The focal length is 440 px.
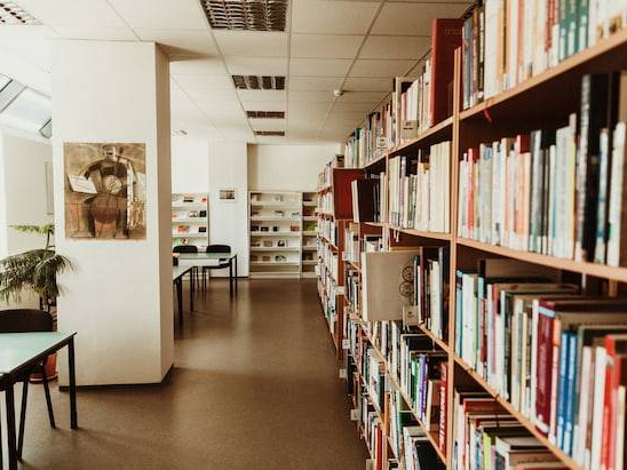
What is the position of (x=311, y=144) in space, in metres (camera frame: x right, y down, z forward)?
(-0.04, -1.91, 9.21)

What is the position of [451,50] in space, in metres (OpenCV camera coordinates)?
(0.49, -0.65, 1.55)

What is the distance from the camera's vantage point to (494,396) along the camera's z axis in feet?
3.75

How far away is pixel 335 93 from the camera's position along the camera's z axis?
4.91 meters

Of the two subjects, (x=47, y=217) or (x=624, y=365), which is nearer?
(x=624, y=365)

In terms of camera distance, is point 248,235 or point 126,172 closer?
point 126,172

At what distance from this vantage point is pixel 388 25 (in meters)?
3.12

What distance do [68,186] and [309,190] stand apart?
625cm

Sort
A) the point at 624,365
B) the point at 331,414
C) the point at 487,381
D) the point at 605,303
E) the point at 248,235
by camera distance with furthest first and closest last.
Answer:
the point at 248,235 → the point at 331,414 → the point at 487,381 → the point at 605,303 → the point at 624,365

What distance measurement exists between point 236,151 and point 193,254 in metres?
2.71

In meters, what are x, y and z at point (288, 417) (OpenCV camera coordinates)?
(-0.18, 1.34, 3.19)

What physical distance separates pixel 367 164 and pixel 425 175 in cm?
133

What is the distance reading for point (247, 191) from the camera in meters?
9.04

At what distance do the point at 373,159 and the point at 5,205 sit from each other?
4.59 meters

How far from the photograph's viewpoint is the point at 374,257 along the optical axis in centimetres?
189

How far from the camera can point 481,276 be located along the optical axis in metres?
1.25

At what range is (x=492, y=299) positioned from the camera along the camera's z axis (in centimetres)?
117

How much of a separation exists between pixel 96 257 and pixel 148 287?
472 mm

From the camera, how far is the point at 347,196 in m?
3.34

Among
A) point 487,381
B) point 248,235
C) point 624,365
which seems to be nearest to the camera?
point 624,365

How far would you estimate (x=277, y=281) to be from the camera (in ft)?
28.7

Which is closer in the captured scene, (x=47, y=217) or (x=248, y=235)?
(x=47, y=217)

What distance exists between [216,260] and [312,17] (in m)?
4.49
